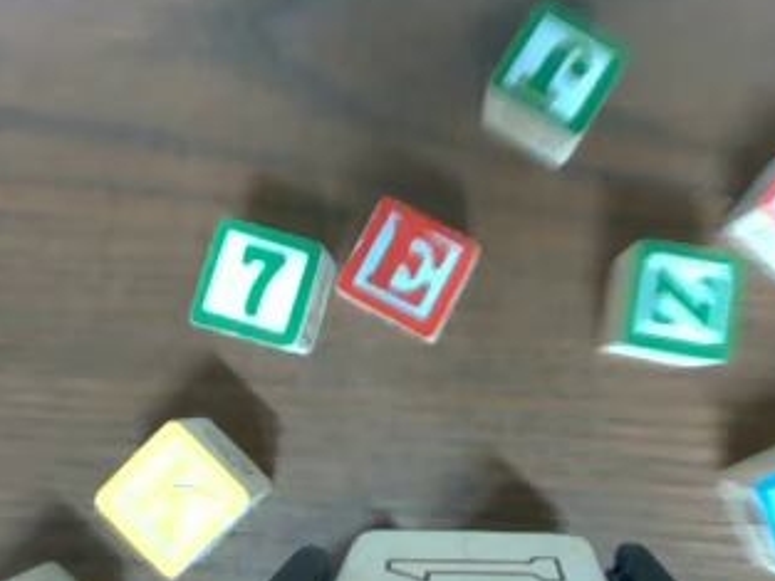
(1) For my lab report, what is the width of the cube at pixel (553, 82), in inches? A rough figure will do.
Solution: 1 inch
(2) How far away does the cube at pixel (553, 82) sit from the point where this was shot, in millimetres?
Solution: 224 millimetres
